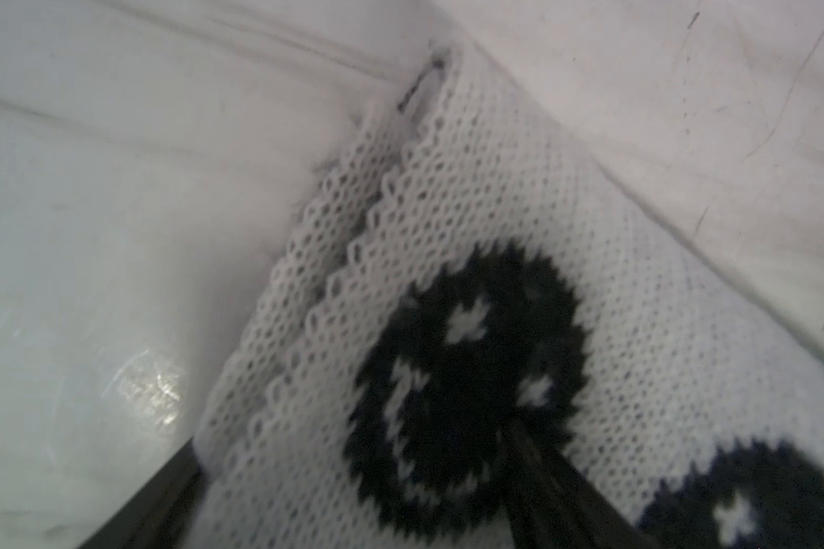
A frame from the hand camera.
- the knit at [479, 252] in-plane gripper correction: Right: 0.02 meters; up: 0.05 meters.
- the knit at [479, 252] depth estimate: 0.08 meters.
